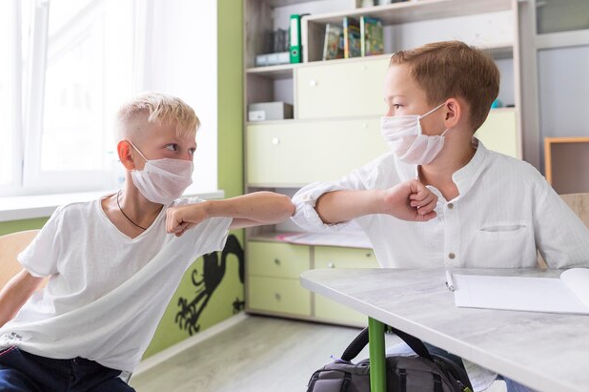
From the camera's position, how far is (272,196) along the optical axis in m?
1.25

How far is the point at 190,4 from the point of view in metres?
2.99

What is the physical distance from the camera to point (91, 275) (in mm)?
1135

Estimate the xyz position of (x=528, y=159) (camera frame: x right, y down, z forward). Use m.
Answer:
(1.31, -0.20, 2.81)

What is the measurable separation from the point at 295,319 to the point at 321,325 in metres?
0.18

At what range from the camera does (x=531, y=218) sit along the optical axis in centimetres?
119

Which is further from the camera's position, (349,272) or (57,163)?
(57,163)

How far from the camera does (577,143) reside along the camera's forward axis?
267 centimetres

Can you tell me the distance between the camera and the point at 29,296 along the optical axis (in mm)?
1169

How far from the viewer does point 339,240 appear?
294 centimetres

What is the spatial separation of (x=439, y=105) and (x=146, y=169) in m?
0.73

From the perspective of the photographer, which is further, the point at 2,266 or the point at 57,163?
the point at 57,163

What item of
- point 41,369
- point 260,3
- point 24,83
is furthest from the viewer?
point 260,3

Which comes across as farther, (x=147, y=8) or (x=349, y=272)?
(x=147, y=8)

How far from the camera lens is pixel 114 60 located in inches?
111

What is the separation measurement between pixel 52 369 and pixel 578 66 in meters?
2.84

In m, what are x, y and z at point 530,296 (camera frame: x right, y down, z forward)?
(0.40, 0.17, 0.84)

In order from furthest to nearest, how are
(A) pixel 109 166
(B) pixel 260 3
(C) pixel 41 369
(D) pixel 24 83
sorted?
(B) pixel 260 3
(A) pixel 109 166
(D) pixel 24 83
(C) pixel 41 369

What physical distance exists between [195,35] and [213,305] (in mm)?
1594

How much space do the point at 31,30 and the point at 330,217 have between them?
186 cm

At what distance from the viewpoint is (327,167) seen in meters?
2.96

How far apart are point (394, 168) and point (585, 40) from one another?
2.02m

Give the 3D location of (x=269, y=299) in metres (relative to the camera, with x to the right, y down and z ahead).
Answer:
(-0.16, 0.64, 3.11)
